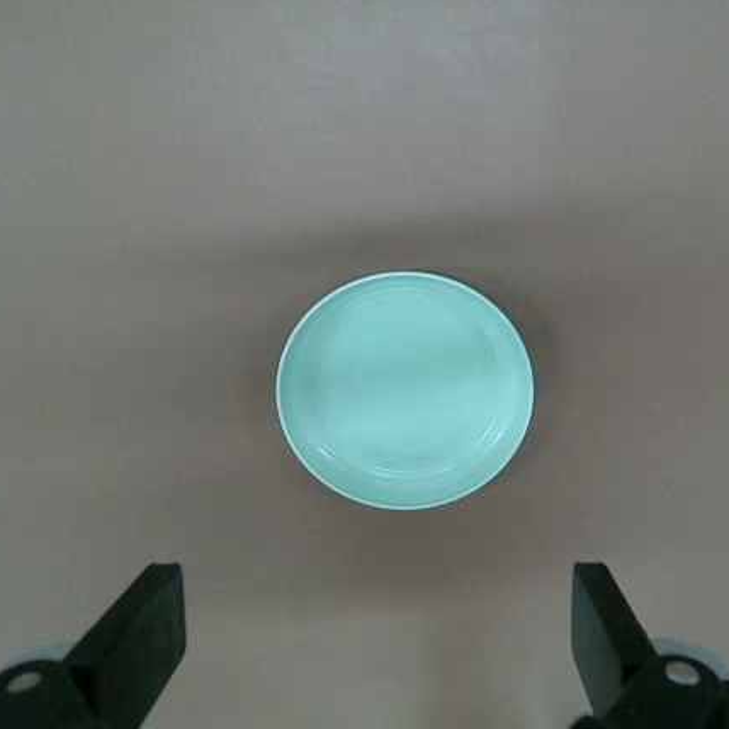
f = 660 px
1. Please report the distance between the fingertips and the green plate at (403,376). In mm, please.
Close to 359 millimeters.
